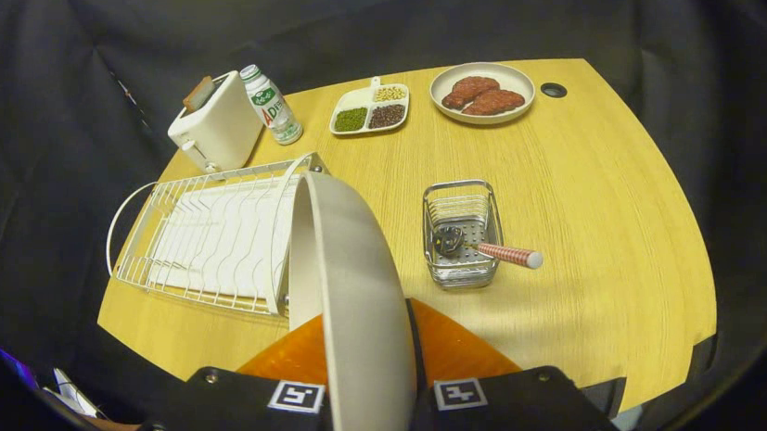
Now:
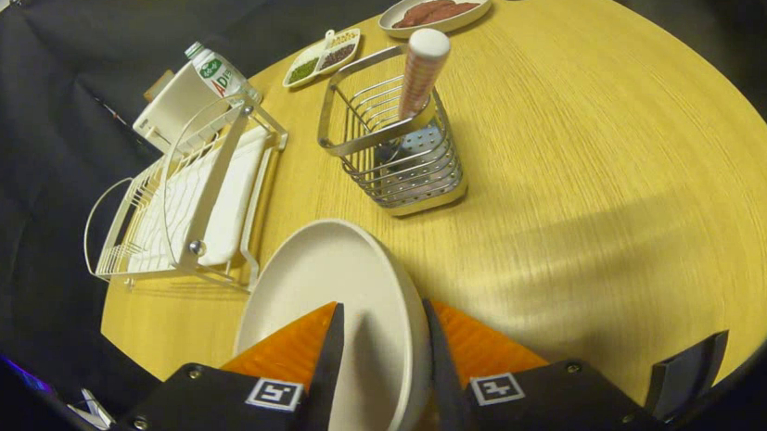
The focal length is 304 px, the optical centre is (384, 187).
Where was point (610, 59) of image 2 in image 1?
[611, 188]
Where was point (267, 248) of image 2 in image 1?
hidden
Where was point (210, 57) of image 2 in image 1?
[265, 85]
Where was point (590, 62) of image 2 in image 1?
[595, 189]
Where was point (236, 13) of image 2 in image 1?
[282, 27]
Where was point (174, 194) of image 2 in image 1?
[206, 211]
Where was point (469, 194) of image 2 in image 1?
[492, 284]
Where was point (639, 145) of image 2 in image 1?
[605, 267]
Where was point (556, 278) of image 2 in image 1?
[534, 343]
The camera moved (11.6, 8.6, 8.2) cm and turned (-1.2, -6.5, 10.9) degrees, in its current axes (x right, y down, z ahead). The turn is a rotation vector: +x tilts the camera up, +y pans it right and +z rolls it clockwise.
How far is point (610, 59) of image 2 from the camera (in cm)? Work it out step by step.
Same point in image 1: (611, 188)
Lens distortion: too large to triangulate
Estimated depth ~ 22.6 cm
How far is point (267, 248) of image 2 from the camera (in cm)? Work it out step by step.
Same point in image 1: hidden, so can't triangulate
Estimated depth ~ 28.0 cm
